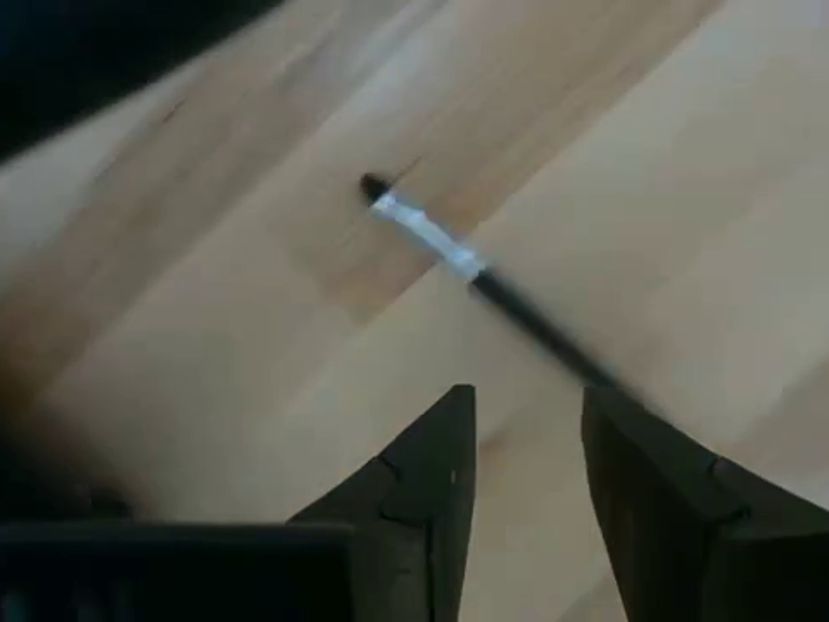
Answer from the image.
Wrist-cam up/down from the gripper's centerline toward the brush @ 479,277	up
lateral correction for the brush @ 479,277	left
